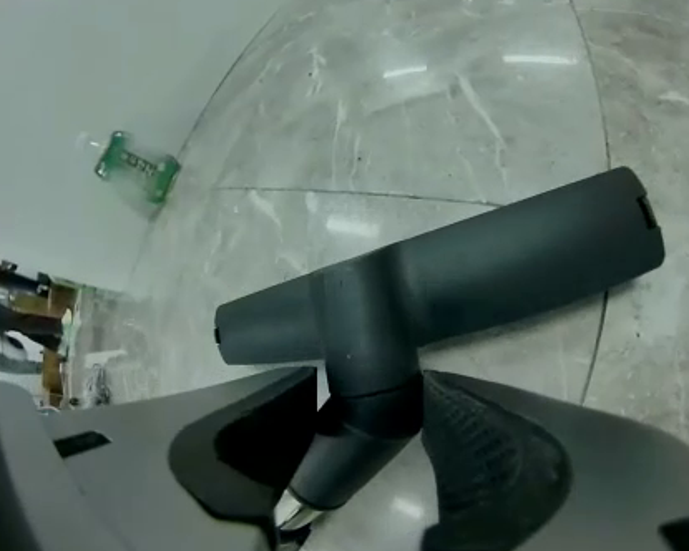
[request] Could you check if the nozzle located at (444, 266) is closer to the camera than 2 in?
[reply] No
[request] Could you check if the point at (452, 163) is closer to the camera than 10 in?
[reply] Yes
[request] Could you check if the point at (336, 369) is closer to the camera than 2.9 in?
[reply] No
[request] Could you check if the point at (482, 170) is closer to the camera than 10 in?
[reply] Yes
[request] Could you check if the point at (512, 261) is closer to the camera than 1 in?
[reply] No
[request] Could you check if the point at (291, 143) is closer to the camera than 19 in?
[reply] Yes
